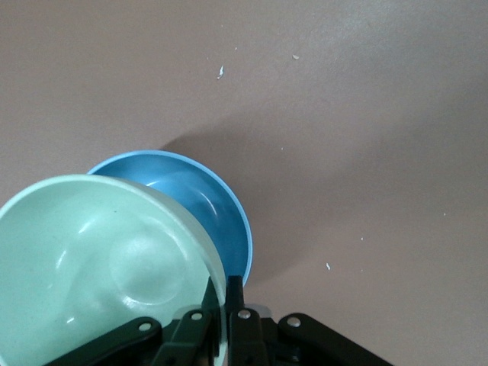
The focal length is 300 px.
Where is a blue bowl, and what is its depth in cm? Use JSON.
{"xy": [203, 201], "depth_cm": 23.7}
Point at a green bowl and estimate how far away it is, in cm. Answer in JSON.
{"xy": [100, 258], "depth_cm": 18.6}
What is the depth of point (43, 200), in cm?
14.7
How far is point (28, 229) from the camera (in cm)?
15.4
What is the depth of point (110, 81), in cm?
23.5
